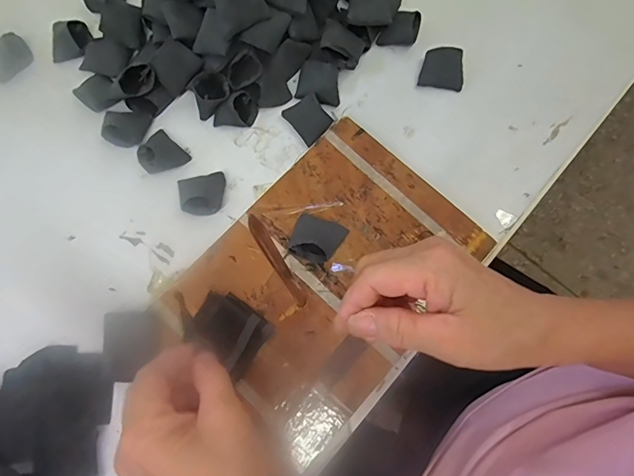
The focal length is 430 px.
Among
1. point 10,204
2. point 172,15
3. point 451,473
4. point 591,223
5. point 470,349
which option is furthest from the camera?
point 591,223

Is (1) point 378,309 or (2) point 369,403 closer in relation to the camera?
(1) point 378,309

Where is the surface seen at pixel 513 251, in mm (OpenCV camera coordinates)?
(524, 35, 1138)

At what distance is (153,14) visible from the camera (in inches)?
15.07

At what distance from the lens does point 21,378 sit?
32.4 centimetres

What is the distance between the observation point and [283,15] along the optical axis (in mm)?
363

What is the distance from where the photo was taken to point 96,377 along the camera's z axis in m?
0.34

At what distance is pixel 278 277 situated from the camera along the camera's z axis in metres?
0.36

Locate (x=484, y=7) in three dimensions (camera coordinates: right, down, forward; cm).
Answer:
(17.1, -23.6, 43.7)

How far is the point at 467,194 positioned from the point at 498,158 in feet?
0.15

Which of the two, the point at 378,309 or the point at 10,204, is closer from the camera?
the point at 378,309

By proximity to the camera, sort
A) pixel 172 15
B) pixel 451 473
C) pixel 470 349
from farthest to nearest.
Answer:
pixel 172 15, pixel 451 473, pixel 470 349

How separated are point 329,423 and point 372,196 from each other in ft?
0.62

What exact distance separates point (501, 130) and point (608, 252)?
3.187 ft

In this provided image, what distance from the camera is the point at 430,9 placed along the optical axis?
0.44m

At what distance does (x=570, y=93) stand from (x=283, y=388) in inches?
15.21

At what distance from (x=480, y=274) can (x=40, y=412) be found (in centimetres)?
32.4

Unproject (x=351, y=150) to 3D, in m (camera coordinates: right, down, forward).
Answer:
(0.031, -0.079, 0.387)

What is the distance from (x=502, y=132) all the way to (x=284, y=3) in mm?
229

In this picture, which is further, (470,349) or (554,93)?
(554,93)

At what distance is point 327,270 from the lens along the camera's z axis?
1.178ft

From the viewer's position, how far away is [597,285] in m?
1.12

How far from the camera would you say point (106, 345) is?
34.9cm
